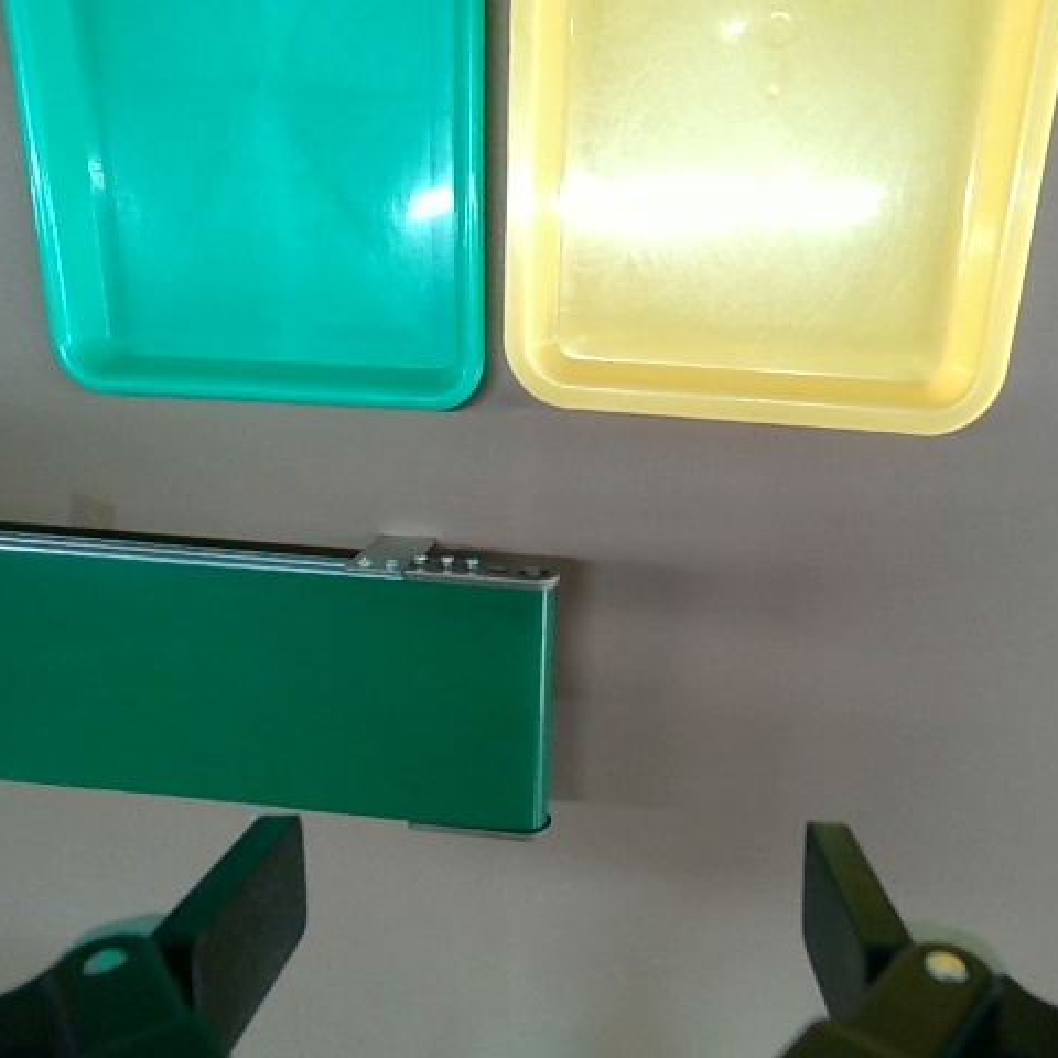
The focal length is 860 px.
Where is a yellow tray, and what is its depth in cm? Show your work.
Location: (772, 199)
Opposite edges: (510, 207), (1032, 218)
Size in the image = √((1032 − 510)² + (218 − 207)²) = 522 px
True size ≈ 26.4 cm
Depth = focal length × true size ÷ size in the image = 860 × 26.4 ÷ 522 = 43.5 cm
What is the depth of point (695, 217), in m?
0.46
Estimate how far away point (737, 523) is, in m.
0.50
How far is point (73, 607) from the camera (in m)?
0.48
